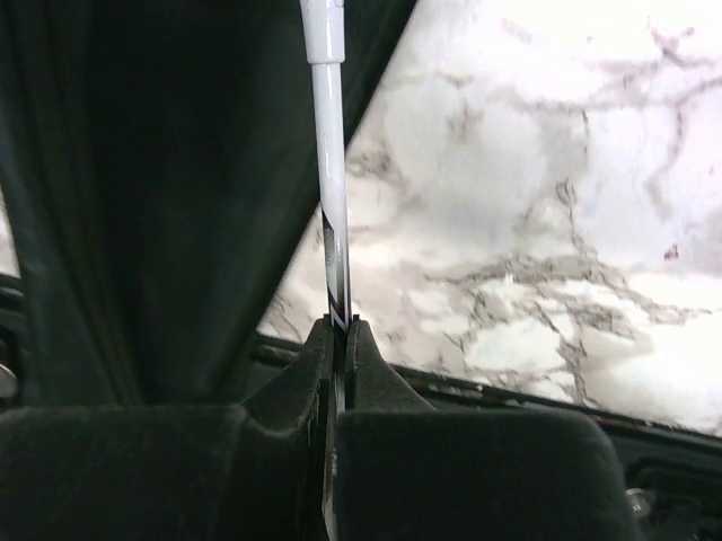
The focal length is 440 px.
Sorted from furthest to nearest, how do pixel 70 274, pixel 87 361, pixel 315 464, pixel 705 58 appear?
pixel 87 361, pixel 70 274, pixel 705 58, pixel 315 464

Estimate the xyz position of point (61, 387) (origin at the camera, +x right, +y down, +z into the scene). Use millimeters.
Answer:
(-196, 74, 284)

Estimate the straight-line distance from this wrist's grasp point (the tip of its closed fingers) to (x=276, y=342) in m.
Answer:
0.124

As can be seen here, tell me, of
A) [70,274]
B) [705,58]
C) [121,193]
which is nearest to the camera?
[705,58]

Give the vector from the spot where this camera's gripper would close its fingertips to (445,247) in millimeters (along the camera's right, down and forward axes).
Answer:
(48, -33, 80)

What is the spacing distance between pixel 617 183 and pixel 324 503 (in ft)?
0.670

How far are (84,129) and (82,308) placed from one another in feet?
0.347

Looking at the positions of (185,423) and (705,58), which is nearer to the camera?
(185,423)

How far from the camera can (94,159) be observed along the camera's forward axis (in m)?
0.214

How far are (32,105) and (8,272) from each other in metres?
0.099

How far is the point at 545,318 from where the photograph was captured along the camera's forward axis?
247 millimetres

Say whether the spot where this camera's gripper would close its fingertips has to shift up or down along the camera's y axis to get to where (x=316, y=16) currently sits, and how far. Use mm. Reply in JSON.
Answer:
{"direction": "up", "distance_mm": 79}

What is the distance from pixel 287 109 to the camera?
201 millimetres

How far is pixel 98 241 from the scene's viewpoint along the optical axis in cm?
23.5

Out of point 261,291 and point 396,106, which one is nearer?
point 396,106

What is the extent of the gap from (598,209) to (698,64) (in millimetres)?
70

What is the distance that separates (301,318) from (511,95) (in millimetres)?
156

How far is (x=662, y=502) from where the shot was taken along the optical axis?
0.306 m

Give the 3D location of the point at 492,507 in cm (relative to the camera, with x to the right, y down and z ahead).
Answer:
(0.9, 1.6, 3.0)

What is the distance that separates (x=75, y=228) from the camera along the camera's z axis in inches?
9.12

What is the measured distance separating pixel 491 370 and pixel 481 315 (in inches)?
1.60

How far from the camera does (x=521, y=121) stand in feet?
0.654

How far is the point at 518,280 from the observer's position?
0.237m

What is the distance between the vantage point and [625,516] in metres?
0.030

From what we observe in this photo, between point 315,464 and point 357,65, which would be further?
point 357,65

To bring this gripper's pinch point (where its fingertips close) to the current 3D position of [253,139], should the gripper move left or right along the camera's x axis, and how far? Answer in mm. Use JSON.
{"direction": "left", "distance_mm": 46}

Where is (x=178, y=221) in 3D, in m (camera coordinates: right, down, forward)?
(-0.096, -0.026, 0.228)
